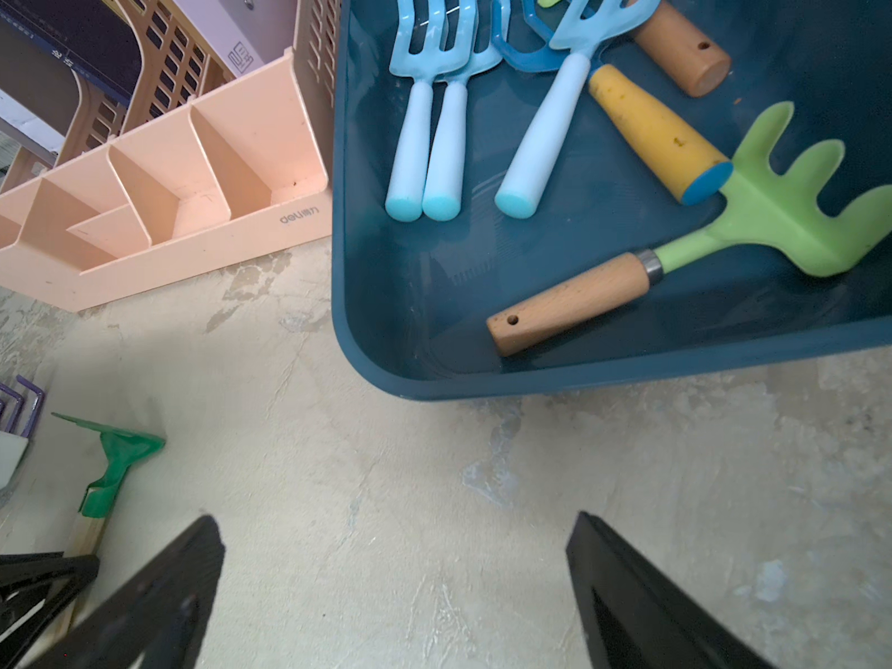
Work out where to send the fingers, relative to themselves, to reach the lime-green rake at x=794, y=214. right 18.6 centimeters, up 5.5 centimeters, forward 12.0 centimeters
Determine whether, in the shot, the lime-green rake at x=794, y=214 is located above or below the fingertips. above
